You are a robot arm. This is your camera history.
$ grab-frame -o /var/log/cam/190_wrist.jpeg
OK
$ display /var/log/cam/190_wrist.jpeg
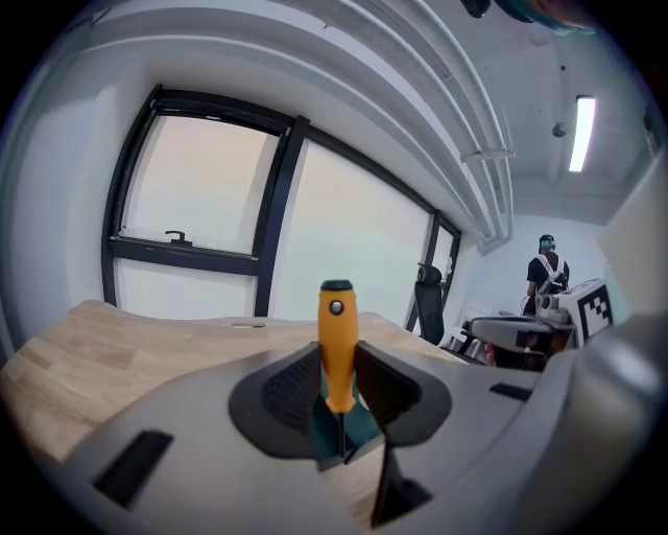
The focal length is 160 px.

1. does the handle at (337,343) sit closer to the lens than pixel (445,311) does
yes
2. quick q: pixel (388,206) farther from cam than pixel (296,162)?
yes
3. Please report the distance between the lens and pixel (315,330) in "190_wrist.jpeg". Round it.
I'd estimate 56 cm.
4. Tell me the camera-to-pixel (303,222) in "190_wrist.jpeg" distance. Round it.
Close to 91 cm.
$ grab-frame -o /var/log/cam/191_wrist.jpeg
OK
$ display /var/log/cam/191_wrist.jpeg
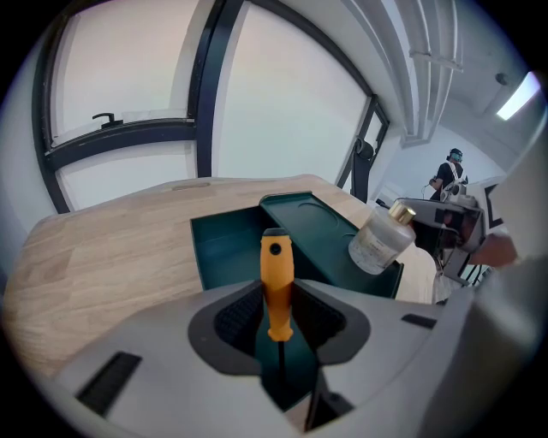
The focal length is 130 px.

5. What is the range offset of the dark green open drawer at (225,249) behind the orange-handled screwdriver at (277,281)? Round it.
Close to 10 cm.
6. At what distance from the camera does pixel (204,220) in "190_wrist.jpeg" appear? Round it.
About 63 cm from the camera.
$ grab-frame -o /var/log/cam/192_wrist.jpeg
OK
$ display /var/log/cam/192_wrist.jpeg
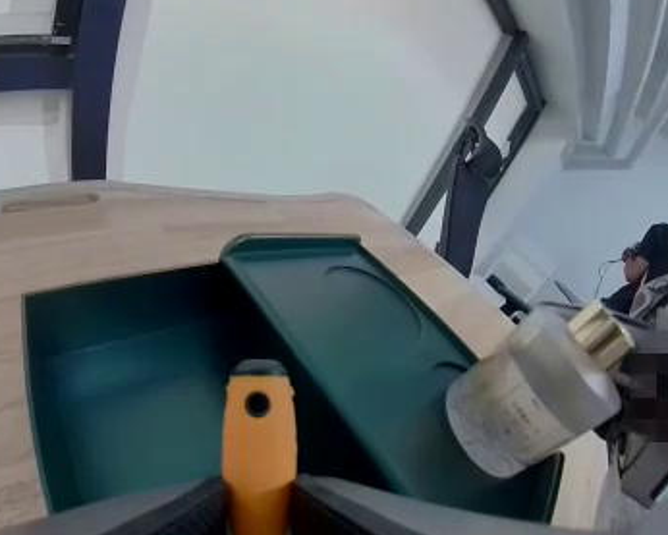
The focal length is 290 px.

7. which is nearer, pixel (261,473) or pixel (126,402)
That's pixel (261,473).
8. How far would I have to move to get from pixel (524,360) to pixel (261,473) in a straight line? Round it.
They're about 12 cm apart.
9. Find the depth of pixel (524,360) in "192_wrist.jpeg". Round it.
Roughly 12 cm from the viewpoint.
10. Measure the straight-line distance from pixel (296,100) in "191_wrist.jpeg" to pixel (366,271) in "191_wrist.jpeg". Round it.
It comes to 102 cm.
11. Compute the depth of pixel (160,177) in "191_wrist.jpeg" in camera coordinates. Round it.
Estimated at 53 cm.
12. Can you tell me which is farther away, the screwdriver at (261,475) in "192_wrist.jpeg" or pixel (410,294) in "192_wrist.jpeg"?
That's pixel (410,294) in "192_wrist.jpeg".
